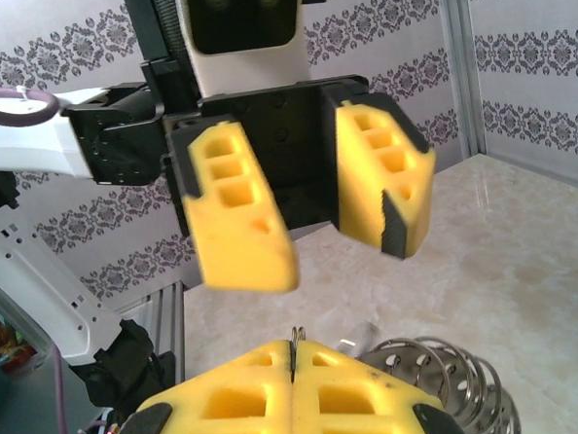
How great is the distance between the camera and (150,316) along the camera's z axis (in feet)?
2.466

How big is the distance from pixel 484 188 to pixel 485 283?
0.260 metres

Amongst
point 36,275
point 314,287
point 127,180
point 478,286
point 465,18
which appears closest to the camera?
point 127,180

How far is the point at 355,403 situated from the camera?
0.237 ft

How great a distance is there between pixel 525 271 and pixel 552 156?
30.1 centimetres

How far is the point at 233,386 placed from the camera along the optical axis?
0.071 meters

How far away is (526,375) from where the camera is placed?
0.402 metres

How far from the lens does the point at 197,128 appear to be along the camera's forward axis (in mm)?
142

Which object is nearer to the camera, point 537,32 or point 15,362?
point 537,32

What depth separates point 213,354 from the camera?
0.600m

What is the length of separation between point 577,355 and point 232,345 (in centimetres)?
44.8

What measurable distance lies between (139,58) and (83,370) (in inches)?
19.38

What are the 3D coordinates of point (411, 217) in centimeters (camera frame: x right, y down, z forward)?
(3.7, 0.0, 11.6)

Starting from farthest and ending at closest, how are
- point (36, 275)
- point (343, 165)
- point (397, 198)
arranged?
point (36, 275)
point (343, 165)
point (397, 198)

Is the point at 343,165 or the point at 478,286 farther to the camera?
the point at 478,286

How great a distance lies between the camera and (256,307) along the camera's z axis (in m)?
0.661

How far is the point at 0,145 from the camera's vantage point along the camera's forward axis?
29.0 cm

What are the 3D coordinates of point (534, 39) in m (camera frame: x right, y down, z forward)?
(0.408, -0.295, 0.625)

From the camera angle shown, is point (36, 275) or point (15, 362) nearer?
point (36, 275)

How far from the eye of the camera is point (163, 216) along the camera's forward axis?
76.3 cm

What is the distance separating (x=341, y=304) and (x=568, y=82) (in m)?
0.508

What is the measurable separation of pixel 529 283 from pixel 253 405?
0.539 meters

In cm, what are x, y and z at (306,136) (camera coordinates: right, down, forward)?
(0.8, -3.6, 17.3)
